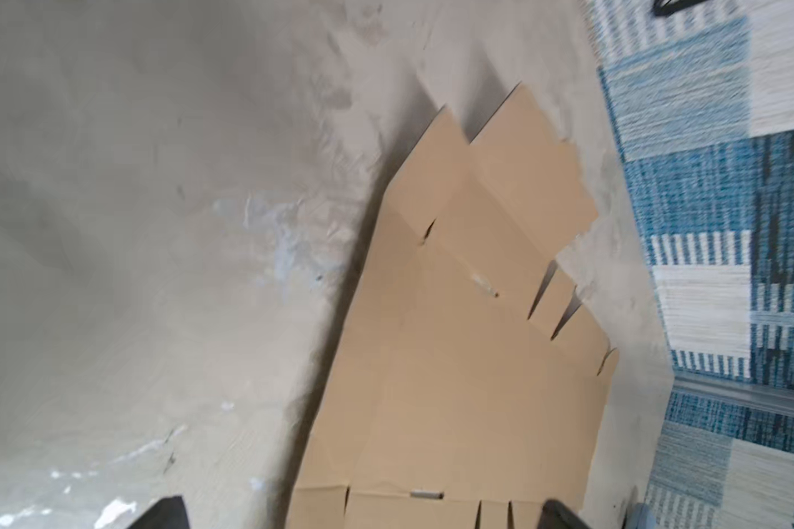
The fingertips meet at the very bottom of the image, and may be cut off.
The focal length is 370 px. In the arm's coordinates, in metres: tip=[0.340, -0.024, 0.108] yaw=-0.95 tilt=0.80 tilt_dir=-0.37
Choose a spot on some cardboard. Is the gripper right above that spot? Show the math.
Cardboard: at (456, 428)
Spot straight below the gripper: (219, 422)
Gap right in the image ≈ 0.173 m
Gap up in the image ≈ -0.044 m
Image right, in the arm's axes = (cos(yaw), sin(yaw)) = (cos(-0.95), sin(-0.95)) = (0.582, -0.813)
Image up, in the arm's axes = (-sin(yaw), cos(yaw)) = (0.813, 0.582)
Move = gap right × image right + gap up × image up = 0.173 × (0.582, -0.813) + (-0.044) × (0.813, 0.582) = (0.065, -0.166) m
New position = tip + move = (0.340, -0.024) + (0.065, -0.166) = (0.405, -0.190) m
Length of the move = √(0.065² + (-0.166)²) = 0.178 m
Lined up (within 0.02 m)? 0.178 ≥ 0.02, so no
